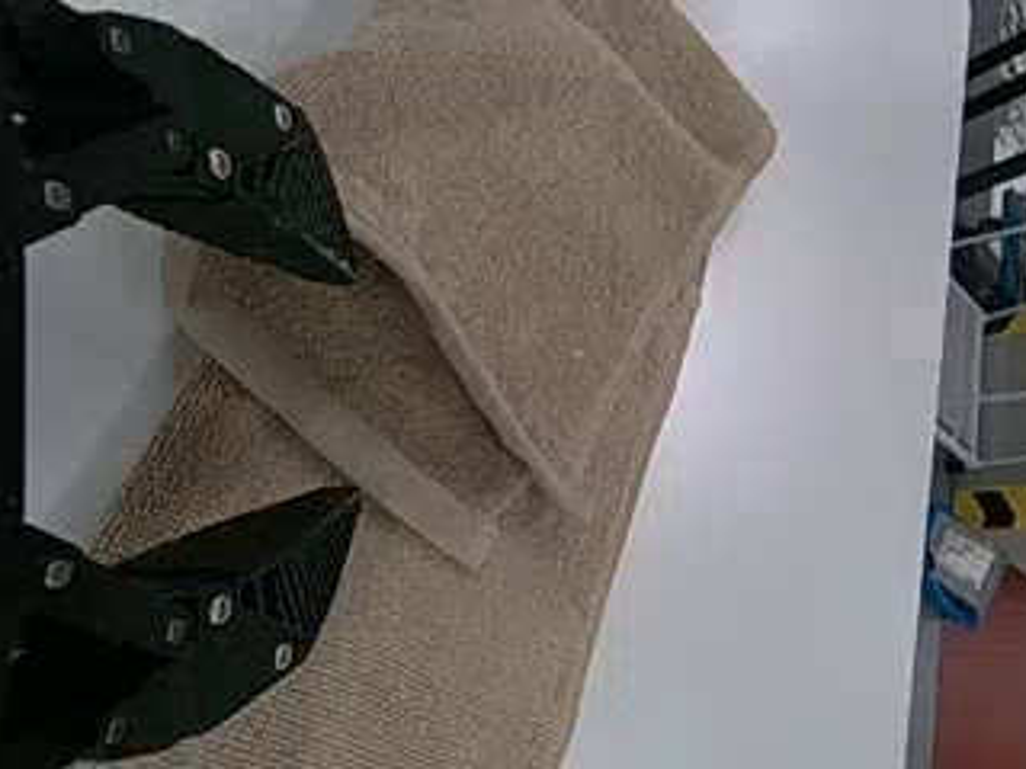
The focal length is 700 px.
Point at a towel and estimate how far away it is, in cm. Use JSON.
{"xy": [546, 132], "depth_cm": 27.2}
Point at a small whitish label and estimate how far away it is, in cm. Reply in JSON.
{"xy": [963, 555], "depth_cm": 189.1}
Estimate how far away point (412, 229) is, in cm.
23.1
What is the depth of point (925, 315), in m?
0.489
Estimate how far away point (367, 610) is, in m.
0.213
